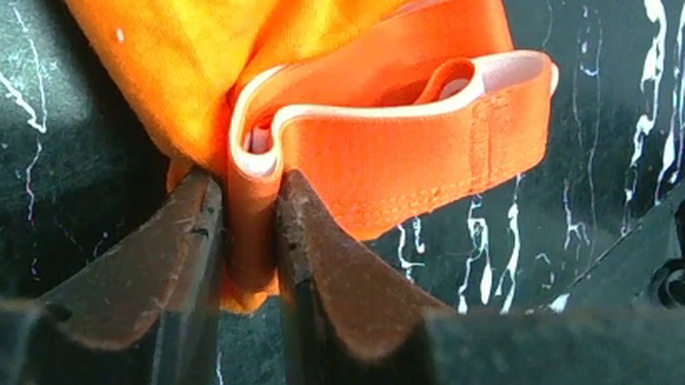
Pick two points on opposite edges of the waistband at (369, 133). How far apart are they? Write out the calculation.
Actual size: about 3.9 cm
Edges: (330, 53), (411, 217)
Size in pixels = sqrt((411 - 330)^2 + (217 - 53)^2) = 183 px
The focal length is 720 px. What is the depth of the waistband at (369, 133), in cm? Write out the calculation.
Distance = focal length * actual size / size in pixels = 720 * 3.9 / 183 = 15.3 cm
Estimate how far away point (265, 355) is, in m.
0.183
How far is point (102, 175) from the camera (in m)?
0.142
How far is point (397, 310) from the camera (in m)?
0.076
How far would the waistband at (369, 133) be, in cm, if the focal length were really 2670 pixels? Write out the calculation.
Distance = focal length * actual size / size in pixels = 2670 * 3.9 / 183 = 56.9 cm
